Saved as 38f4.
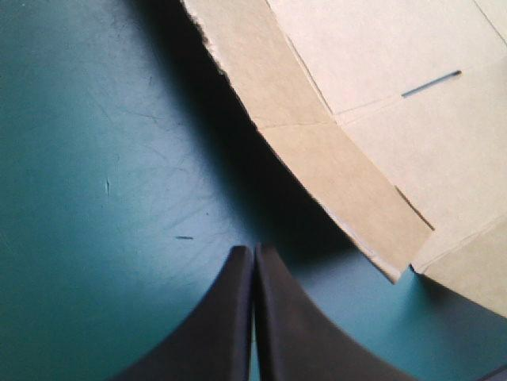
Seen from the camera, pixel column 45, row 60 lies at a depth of 0.228 m.
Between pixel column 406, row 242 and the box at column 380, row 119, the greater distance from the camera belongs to the box at column 380, row 119.
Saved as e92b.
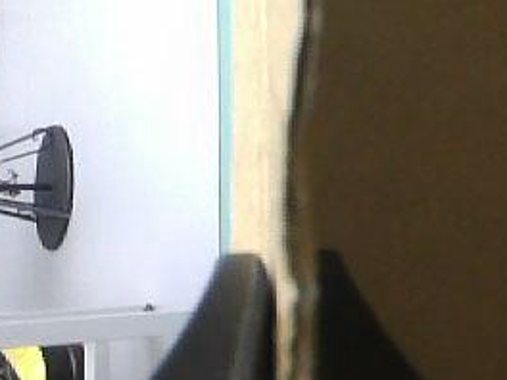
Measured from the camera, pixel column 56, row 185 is 3.183 m away.
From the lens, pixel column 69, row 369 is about 2.857 m away.
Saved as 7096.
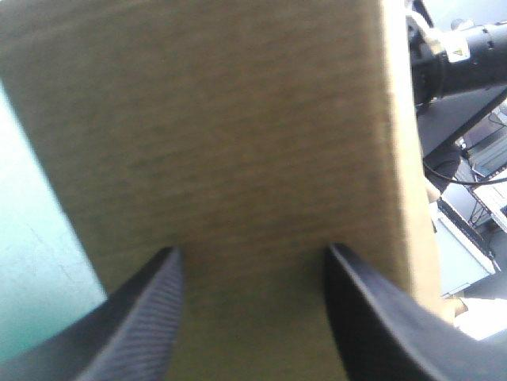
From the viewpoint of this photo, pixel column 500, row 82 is 0.359 m away.
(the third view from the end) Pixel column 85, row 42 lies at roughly 0.238 m from the camera.
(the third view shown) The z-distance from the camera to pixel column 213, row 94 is 0.105 m.
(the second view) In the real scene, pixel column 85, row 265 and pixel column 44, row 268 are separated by 0.382 m, point to point.
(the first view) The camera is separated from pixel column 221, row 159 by 0.235 m.
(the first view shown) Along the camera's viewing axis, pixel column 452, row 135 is 0.280 m out.
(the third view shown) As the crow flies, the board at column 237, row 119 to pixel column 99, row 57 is 0.040 m.
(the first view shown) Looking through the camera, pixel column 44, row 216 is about 0.203 m away.
